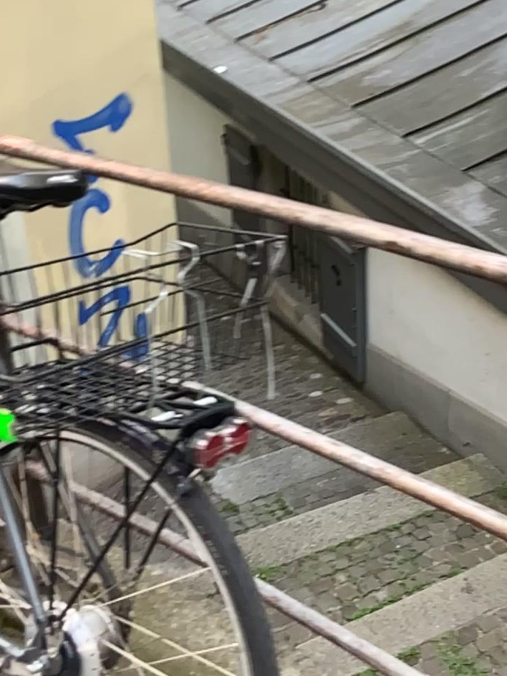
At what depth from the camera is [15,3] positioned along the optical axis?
14.8 ft

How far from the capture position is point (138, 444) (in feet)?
5.13

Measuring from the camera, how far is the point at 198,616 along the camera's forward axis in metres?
2.17

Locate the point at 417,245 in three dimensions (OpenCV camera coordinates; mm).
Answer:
(182, -102, 1248)

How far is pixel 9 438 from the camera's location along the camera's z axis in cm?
156

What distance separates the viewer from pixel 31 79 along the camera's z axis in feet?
15.3

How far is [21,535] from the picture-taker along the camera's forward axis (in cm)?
196

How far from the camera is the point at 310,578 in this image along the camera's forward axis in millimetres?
4779

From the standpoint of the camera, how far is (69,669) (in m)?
1.74

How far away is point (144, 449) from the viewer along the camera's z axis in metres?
1.55
